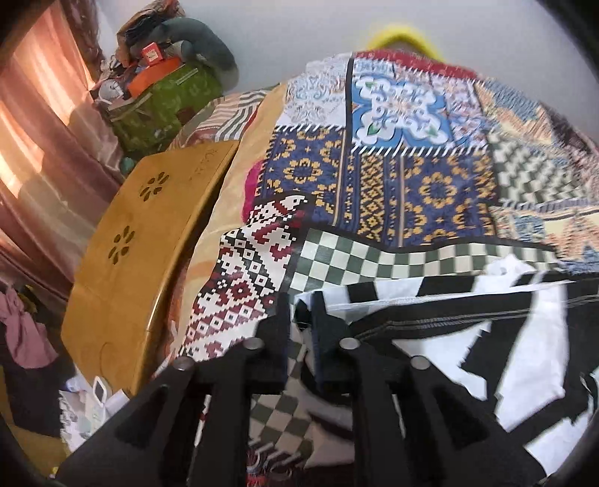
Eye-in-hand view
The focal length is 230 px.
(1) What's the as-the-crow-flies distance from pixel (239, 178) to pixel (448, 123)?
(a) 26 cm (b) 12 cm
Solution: (a)
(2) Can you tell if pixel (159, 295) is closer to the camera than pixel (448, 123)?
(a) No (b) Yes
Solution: (a)
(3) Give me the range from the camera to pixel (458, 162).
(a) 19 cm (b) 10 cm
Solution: (a)
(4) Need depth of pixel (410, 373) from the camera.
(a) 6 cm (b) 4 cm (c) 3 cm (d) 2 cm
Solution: (a)
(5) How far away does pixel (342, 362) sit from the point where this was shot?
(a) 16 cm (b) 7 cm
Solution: (b)
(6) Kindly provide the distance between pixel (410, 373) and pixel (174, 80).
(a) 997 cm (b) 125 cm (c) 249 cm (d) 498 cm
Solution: (b)
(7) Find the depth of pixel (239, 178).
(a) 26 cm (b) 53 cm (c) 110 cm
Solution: (a)
